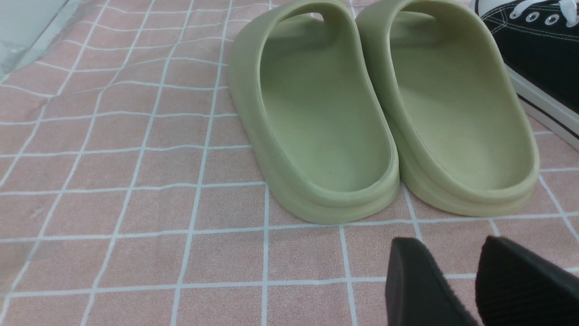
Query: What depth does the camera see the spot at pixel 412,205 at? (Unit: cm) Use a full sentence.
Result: The distance from the camera to the spot at pixel 412,205 comes out to 27.4 cm.
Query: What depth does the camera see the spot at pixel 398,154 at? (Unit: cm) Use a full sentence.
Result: The distance from the camera to the spot at pixel 398,154 comes out to 28.3 cm.
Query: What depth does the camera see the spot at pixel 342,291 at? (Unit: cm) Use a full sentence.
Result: The distance from the camera to the spot at pixel 342,291 comes out to 23.2 cm.
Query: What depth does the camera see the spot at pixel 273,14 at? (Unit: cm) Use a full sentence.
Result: The distance from the camera to the spot at pixel 273,14 comes out to 32.9 cm.
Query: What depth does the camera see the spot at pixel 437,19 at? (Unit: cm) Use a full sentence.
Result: The distance from the camera to the spot at pixel 437,19 comes out to 35.6 cm.
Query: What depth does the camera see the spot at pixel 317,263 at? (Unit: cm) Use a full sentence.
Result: The distance from the camera to the spot at pixel 317,263 comes out to 24.5 cm.
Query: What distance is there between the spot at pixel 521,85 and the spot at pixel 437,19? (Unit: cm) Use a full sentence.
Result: Going straight from the spot at pixel 521,85 to the spot at pixel 437,19 covers 8.9 cm.
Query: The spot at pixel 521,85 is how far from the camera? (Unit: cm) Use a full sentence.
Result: The spot at pixel 521,85 is at a depth of 33.1 cm.
